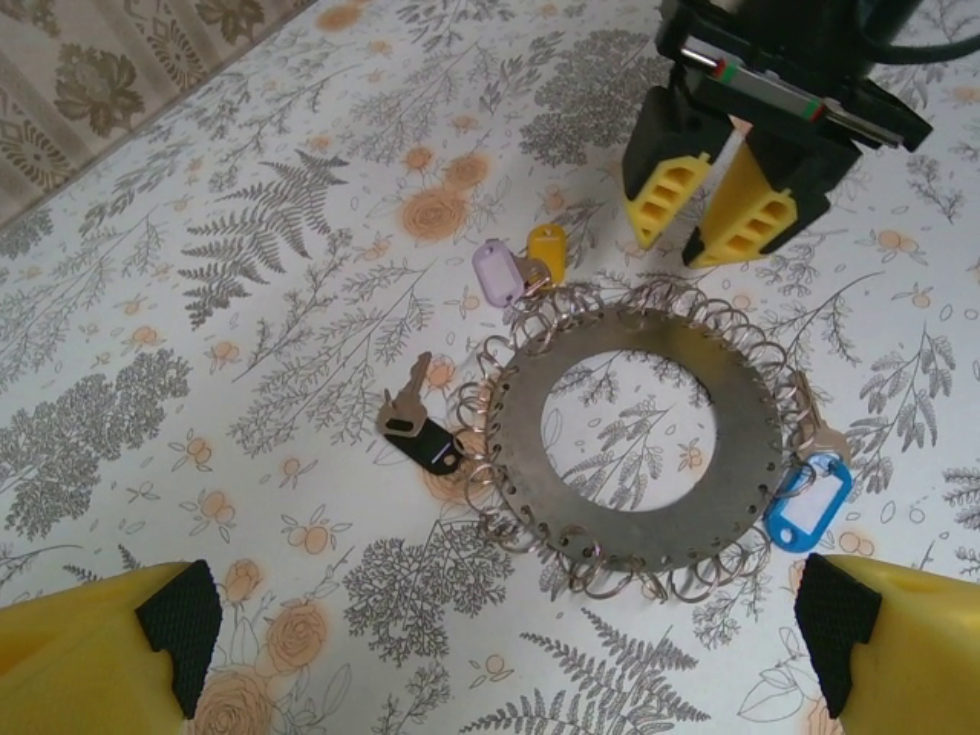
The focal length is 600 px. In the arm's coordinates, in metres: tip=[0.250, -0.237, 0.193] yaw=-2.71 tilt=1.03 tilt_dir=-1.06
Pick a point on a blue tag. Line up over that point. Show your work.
Blue tag: pixel (807, 507)
Where the gripper would land: (563, 686)
Offset right in the image ~ 0.113 m
Offset up in the image ~ 0.068 m
Image right, in the arm's axes = (cos(yaw), sin(yaw)) = (cos(-2.71), sin(-2.71)) = (-0.908, -0.418)
Image up, in the arm's axes = (-sin(yaw), cos(yaw)) = (0.418, -0.908)
Move = offset right * image right + offset up * image up = 0.113 * (-0.908, -0.418) + 0.068 * (0.418, -0.908) = (-0.074, -0.109) m
Target = tip + move = (0.250, -0.237) + (-0.074, -0.109) = (0.176, -0.346) m
Distance to move = sqrt((-0.074)**2 + (-0.109)**2) = 0.132 m
Lined up to begin with (within 0.02 m)? 0.132 >= 0.02, so no
